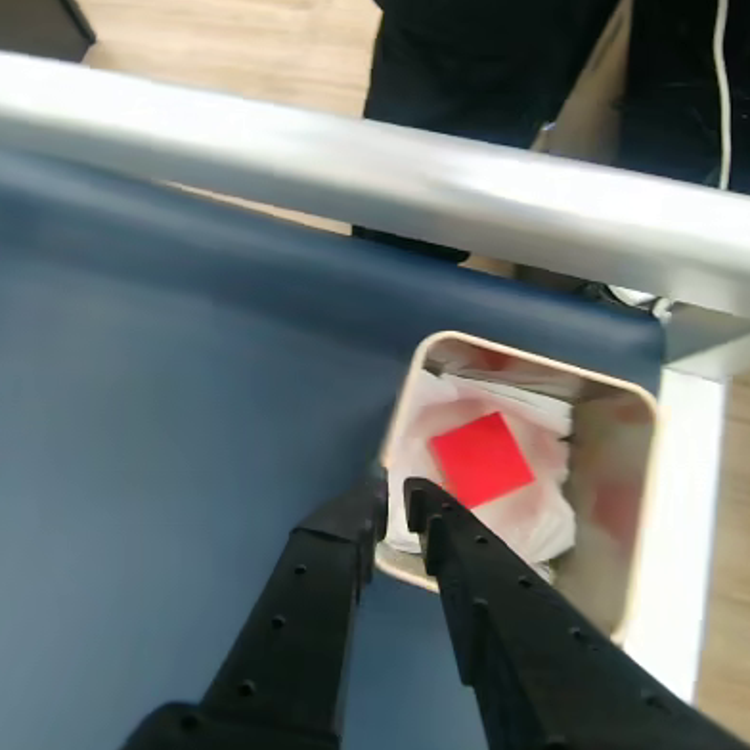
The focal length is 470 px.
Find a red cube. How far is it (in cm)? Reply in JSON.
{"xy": [481, 456], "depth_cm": 18.8}
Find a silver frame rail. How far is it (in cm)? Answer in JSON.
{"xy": [299, 152], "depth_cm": 16.1}
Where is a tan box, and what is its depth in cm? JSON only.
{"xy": [639, 517], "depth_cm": 13.5}
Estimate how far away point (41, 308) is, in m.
0.26
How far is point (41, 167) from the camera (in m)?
0.28
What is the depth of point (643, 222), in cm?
14.2
